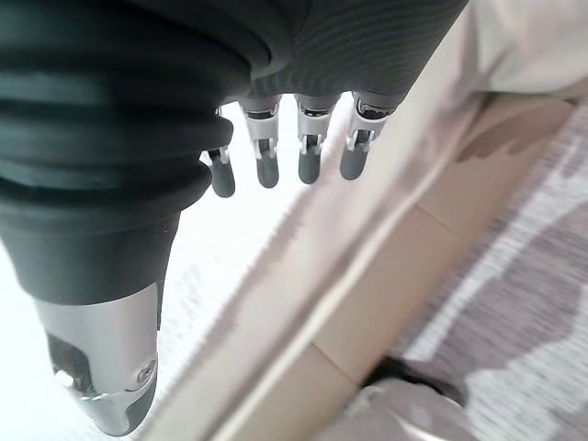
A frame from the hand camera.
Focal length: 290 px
Input: How much is the distance from the surface at column 244, row 397 to the surface at column 243, row 407 in centimetres? Just the number.
Output: 1.8
Input: Find the real distance, not the image one, between the surface at column 50, row 375 and the surface at column 553, row 90. Use centimetres. Just the number.
Output: 62.4
Input: Calculate the distance from the surface at column 140, row 299 to the surface at column 431, row 193. Use centimetres. Just the number.
Output: 37.6
Input: Say which is nearer to the lens: the surface at column 431, row 193 or the surface at column 140, row 299.
Output: surface at column 140, row 299
Input: Depth reading at the surface at column 553, row 90 in centimetres? Just the number.
Output: 36.3
Input: Which has the lower depth value, the surface at column 404, row 278 or the surface at column 50, row 375?
Output: surface at column 50, row 375
